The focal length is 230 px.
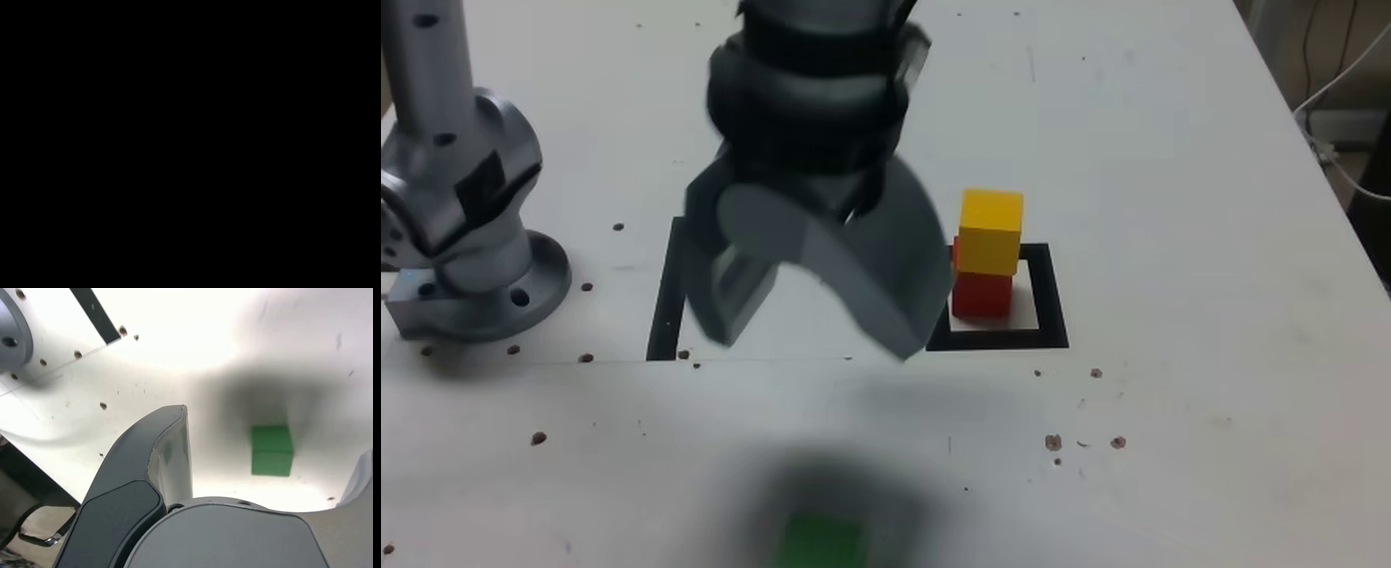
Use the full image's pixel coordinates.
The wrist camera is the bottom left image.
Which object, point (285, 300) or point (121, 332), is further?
point (121, 332)

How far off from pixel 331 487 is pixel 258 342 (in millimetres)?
220

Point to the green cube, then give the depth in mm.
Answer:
[272,450], 236 mm

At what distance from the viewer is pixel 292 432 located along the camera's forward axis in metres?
0.253

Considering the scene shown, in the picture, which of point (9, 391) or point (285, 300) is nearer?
point (285, 300)

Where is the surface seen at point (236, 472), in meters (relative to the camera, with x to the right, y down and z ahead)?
(0.071, 0.060, 0.314)

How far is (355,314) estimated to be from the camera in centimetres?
17.2

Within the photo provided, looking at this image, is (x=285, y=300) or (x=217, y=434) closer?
(x=285, y=300)

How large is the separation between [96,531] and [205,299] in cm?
18.8

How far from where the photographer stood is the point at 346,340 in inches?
7.26

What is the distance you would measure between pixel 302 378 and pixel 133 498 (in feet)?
0.662

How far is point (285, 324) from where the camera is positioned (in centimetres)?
18.6

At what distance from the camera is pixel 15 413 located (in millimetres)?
335

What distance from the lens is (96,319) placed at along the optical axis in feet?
0.712

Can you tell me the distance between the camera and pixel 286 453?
0.753 feet

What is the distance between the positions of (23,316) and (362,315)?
1.004 feet

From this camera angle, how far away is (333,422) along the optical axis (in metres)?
0.235

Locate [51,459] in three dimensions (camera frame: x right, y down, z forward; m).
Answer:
(-0.232, 0.054, 0.393)
